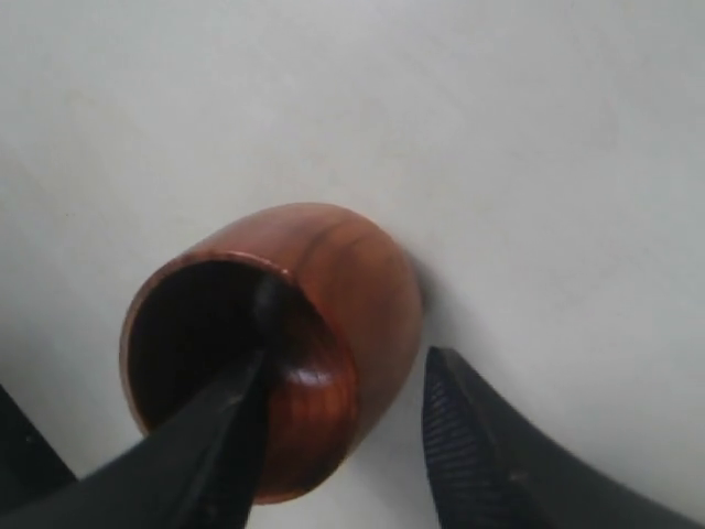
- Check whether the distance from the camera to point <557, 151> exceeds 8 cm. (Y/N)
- Y
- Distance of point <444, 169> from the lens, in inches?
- about 7.3 in
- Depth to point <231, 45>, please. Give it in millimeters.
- about 204 mm
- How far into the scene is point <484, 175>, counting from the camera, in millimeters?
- about 183 mm
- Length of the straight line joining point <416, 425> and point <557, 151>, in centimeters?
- about 11.1 cm
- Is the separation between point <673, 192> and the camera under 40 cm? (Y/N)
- Y
